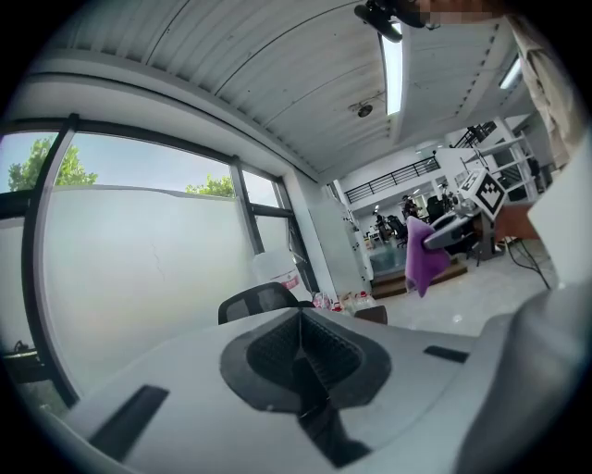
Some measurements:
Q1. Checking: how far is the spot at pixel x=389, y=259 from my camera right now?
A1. about 368.9 cm

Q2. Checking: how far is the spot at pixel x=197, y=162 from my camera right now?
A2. about 118.3 cm

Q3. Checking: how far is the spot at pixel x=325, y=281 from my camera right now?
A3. about 207.1 cm

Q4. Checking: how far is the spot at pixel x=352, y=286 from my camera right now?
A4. about 186.8 cm

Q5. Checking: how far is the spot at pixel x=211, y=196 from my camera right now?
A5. about 120.5 cm

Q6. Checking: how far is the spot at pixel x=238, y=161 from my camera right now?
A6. about 155.2 cm

